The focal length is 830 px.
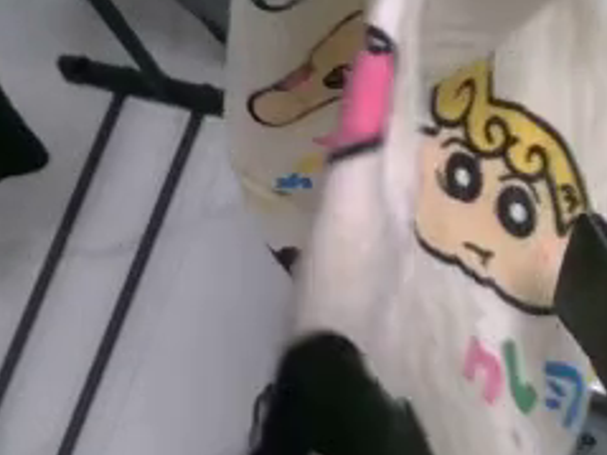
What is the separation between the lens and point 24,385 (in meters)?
1.175

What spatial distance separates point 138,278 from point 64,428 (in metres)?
0.243

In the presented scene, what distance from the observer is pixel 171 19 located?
4.385 feet

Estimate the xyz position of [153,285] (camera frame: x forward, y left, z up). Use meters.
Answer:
(1.198, 0.224, -0.087)

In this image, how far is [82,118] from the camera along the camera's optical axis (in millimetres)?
1309

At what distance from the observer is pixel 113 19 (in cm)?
107.5

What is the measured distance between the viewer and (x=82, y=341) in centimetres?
118.4

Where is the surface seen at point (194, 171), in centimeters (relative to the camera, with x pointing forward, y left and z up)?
(124.9, 17.0, 8.4)

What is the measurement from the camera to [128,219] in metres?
1.236

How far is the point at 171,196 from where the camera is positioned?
4.064 feet

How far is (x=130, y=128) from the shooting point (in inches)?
50.63

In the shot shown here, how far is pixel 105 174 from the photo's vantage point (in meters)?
1.267

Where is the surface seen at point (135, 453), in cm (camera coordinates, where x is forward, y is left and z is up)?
(111.7, 23.5, -31.6)
